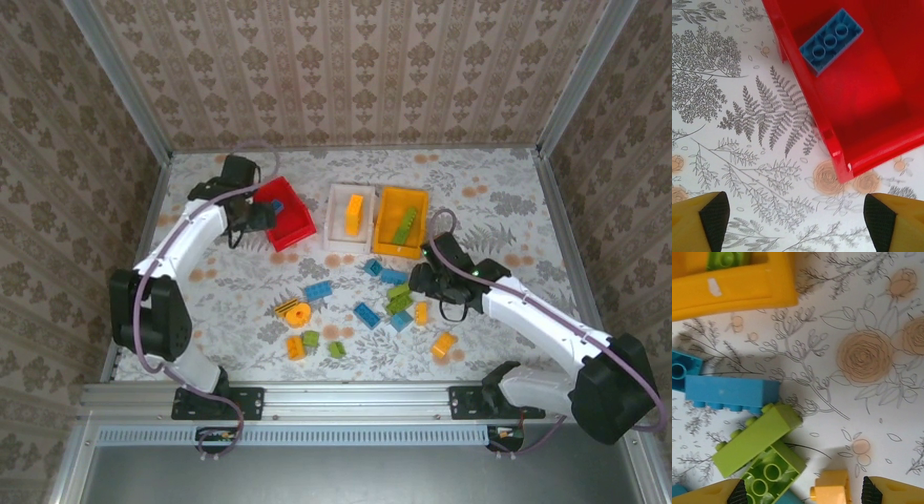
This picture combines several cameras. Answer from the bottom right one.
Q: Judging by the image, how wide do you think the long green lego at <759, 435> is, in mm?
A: 20 mm.
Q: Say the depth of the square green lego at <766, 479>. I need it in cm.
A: 17.5 cm.
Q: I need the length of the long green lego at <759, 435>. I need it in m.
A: 0.069 m.
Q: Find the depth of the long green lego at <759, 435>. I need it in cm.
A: 16.2 cm.
